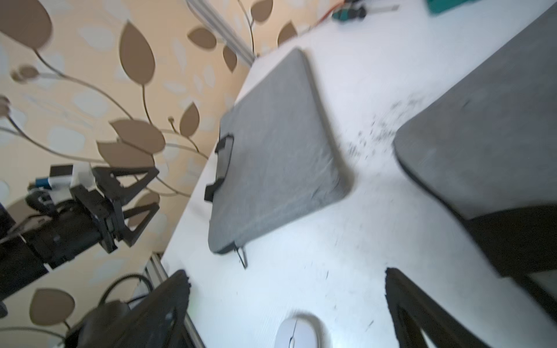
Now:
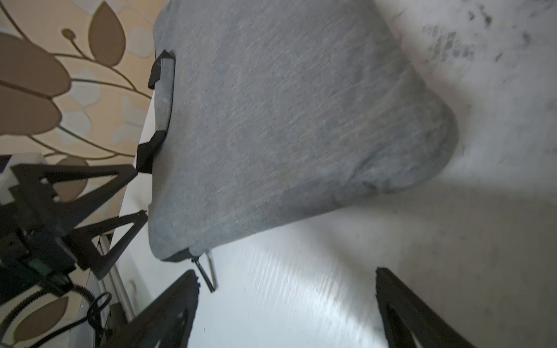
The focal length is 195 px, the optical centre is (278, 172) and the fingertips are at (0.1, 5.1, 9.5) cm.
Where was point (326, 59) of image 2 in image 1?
[307, 152]
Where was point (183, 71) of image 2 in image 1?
[239, 146]
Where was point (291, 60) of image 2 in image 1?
[294, 151]
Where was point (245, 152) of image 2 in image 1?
[271, 188]
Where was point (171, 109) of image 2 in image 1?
[228, 166]
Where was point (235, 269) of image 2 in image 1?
[260, 255]
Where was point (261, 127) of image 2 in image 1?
[280, 177]
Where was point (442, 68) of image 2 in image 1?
[351, 159]
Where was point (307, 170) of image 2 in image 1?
[297, 195]
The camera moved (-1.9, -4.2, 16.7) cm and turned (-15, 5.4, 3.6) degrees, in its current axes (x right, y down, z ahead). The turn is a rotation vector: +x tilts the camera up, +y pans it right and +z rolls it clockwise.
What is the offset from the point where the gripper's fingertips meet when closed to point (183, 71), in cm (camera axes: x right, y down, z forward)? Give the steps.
Match in image 1: (239, 146)
Lens distortion: small
With the camera's turn undone = (239, 146) rotated by (15, -5.4, -3.6) degrees = (212, 93)
Parallax in x = 212 - 183 = 29 px
Pixels from centre = 212 - 278 = -66 px
Depth = (focal length × move right - pixels from centre × move ahead) / parallax = (195 × (-1.9) - (-66) × 16.7) / 29 = (-370.5 - (-1102.2)) / 29 = 731.7 / 29 = 25.2 cm
Right of the camera ≈ -12.3 cm
Down from the camera ≈ -12.3 cm
Offset = (right, down, depth) - fingertips = (-12.3, -12.3, 25.2) - (0.1, 5.1, 9.5) = (-12.4, -17.4, 15.7) cm
Would closing now pinch that exact spot? no
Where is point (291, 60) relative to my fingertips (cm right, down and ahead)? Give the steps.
Match in image 1: (294, 151)
Lens distortion: small
With the camera's turn undone = (294, 151) rotated by (15, -5.4, -3.6) degrees = (273, 96)
Parallax in y = 96 - 60 = 36 px
Pixels from centre = 96 - 172 = -76 px
Depth = (focal length × move down - pixels from centre × move ahead) / parallax = (195 × (-4.2) - (-76) × 16.7) / 36 = (-819 - (-1269.2)) / 36 = 450.2 / 36 = 12.5 cm
Right of the camera ≈ 0.8 cm
Down from the camera ≈ -6.7 cm
Offset = (right, down, depth) - fingertips = (0.8, -6.7, 12.5) - (0.1, 5.1, 9.5) = (0.7, -11.8, 3.0) cm
Would closing now pinch that exact spot? no
